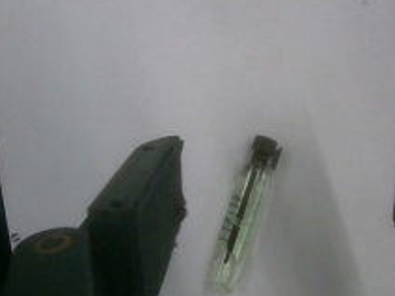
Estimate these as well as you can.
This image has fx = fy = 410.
> What's the depth to point (356,0)? Give it in cm. Format: JSON
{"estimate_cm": 14.6}
> Could you estimate how far point (6,71) is from the camera? Give it in cm. Format: JSON
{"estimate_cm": 15.8}
> Distance from point (394,168) to point (6,71)? Give it in cm. Format: JSON
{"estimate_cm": 14.5}
> how far is it point (356,0) to point (32,97)
Give it in cm. Format: JSON
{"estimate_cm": 12.5}
> Guess how far point (336,75) is from the lens. Give it in cm. Format: JSON
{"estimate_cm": 14.3}
> In this picture, how far from the camera is point (32,97)? Give it in cm. Format: JSON
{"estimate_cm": 15.5}
